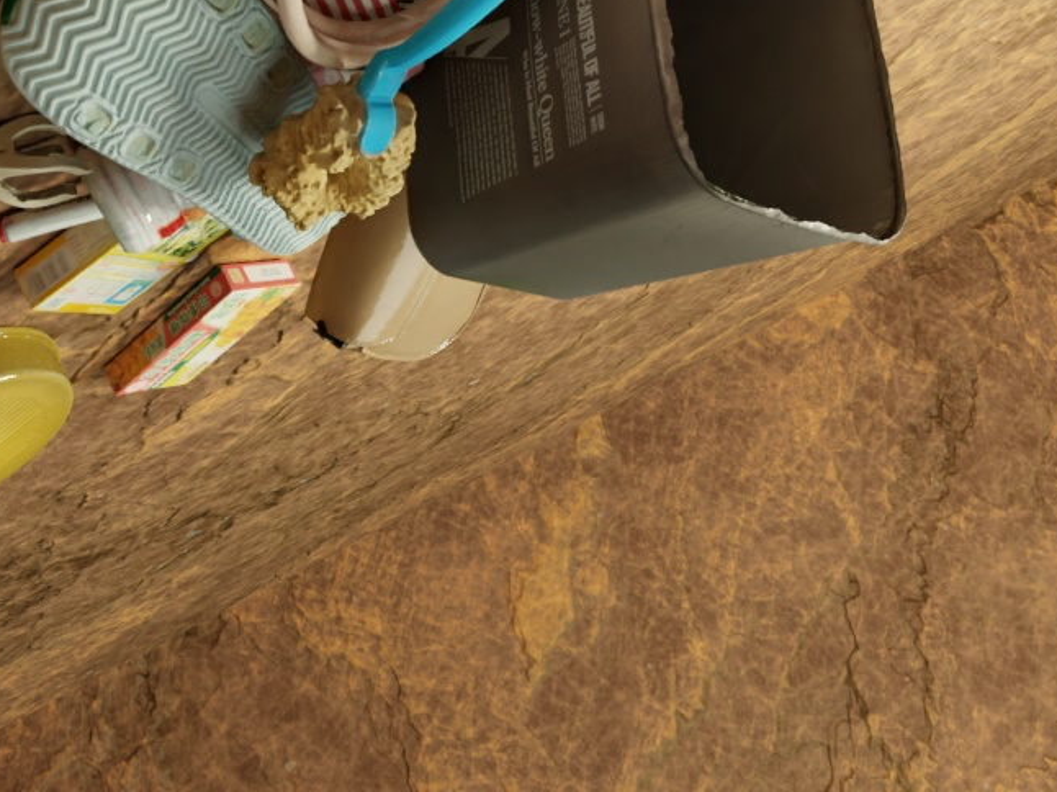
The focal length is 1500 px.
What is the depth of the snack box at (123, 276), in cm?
93.8
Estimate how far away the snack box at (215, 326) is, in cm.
116.1
